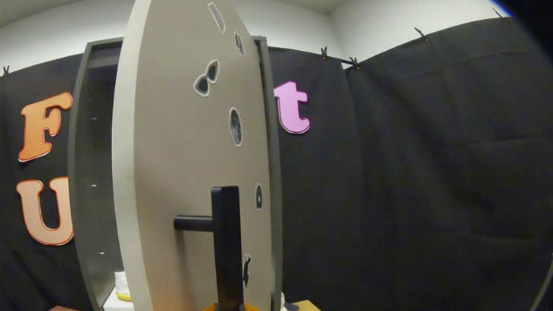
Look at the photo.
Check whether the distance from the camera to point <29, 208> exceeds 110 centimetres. No.
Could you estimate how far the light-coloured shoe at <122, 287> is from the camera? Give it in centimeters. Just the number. 32.3
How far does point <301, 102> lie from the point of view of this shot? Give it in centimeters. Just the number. 110.0
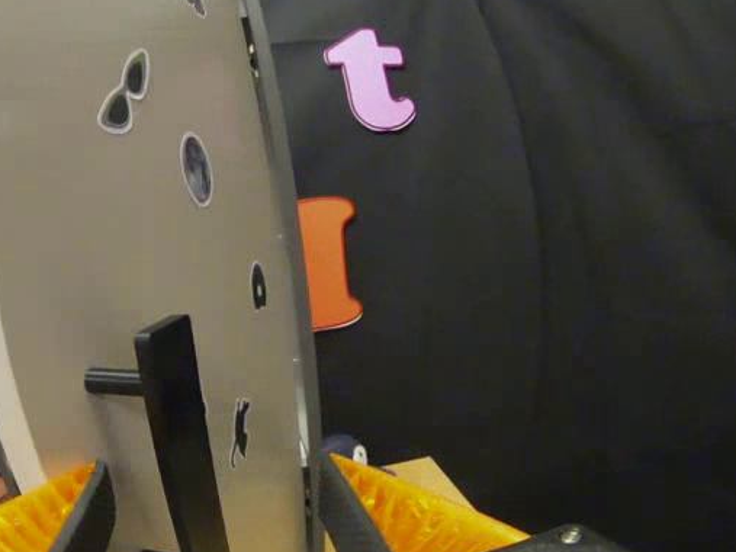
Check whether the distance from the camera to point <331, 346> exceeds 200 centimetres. No.
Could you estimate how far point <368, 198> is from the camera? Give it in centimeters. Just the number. 100.2
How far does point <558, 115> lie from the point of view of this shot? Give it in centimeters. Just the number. 101.4
